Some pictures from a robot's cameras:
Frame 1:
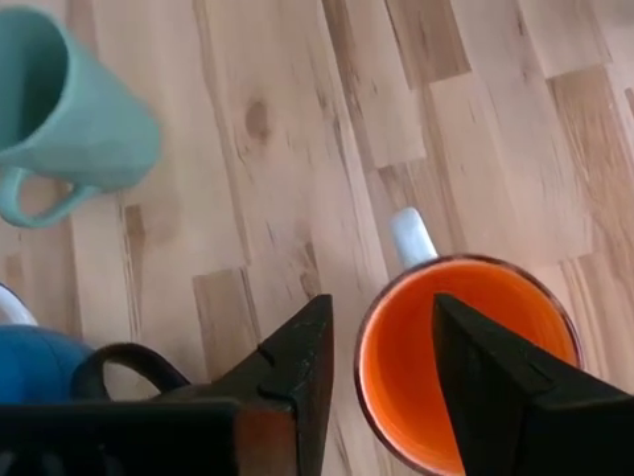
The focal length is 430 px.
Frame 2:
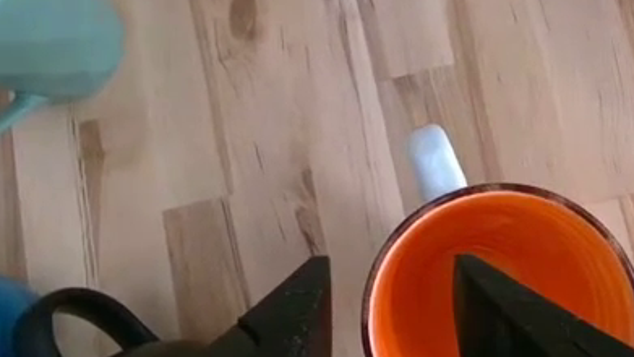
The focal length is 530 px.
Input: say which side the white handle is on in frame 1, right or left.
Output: right
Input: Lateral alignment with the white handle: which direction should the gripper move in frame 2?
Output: right
